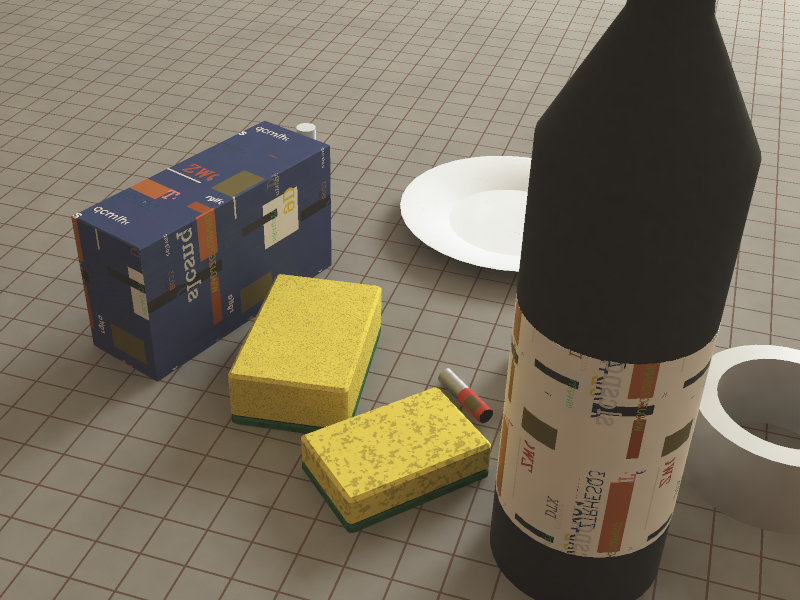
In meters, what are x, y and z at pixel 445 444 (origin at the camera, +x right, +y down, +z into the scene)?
(0.025, 0.078, 0.572)

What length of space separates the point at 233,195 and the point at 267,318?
7.8 cm

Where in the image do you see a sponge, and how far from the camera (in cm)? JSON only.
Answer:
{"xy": [394, 458], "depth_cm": 56.2}

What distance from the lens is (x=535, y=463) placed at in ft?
1.56

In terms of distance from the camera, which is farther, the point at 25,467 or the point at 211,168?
the point at 211,168

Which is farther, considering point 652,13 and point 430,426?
point 430,426

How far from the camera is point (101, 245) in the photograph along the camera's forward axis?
61.3 cm

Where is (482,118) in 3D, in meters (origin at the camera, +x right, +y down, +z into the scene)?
(0.075, -0.166, 0.965)

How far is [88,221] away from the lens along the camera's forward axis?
613mm

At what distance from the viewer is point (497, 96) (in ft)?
3.30

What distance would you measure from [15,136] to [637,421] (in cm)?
66.4

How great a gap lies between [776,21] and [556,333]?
90.4cm

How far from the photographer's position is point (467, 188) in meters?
0.84

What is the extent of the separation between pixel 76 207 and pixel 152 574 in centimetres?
37.8

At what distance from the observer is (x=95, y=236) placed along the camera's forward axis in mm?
613

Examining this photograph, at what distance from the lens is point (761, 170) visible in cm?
89.6

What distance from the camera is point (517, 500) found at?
0.50m
